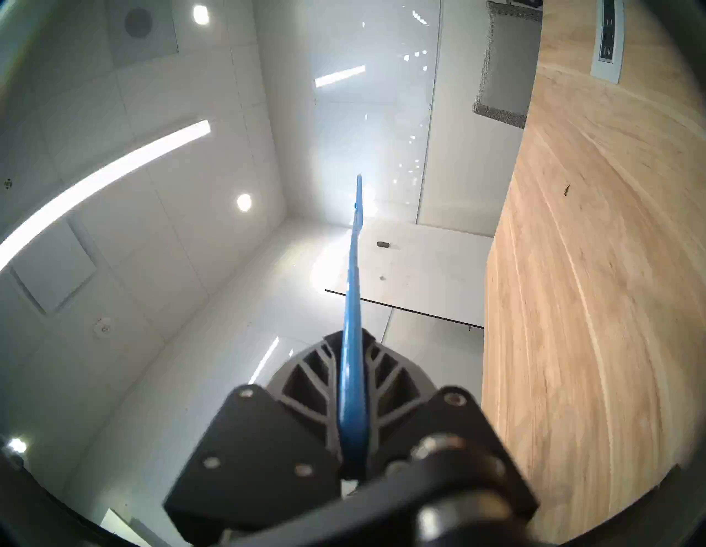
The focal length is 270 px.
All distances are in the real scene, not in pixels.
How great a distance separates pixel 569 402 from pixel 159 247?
259.2 cm

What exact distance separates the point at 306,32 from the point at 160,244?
7.744 feet

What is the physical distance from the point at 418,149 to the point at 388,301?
158.0 cm

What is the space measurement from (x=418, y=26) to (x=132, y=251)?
2944mm

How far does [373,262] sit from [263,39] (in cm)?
253.0

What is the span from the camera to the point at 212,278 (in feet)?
8.901

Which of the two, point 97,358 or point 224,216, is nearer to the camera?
point 97,358

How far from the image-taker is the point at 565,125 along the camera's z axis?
0.467 m

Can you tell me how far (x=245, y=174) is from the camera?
111.38 inches

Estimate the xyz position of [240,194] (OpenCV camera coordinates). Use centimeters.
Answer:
(-118.2, -79.0, 283.3)

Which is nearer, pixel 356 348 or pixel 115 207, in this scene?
pixel 356 348

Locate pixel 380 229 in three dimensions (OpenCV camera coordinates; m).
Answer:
(0.340, -0.417, 2.965)

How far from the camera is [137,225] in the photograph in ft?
6.061

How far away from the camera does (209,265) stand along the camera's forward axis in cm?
263.7

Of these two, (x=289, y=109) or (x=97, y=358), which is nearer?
(x=97, y=358)

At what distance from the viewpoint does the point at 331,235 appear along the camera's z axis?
11.166ft

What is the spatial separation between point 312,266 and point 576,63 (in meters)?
2.762

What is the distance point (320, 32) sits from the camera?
7.265 feet

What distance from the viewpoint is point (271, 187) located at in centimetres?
328.9

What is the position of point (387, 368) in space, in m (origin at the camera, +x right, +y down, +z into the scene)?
(0.014, 0.037, 0.097)

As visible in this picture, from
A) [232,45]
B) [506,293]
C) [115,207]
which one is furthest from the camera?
[232,45]

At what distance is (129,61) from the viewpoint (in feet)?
4.553

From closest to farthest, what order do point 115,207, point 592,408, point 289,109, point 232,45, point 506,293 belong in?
point 592,408 → point 506,293 → point 115,207 → point 232,45 → point 289,109
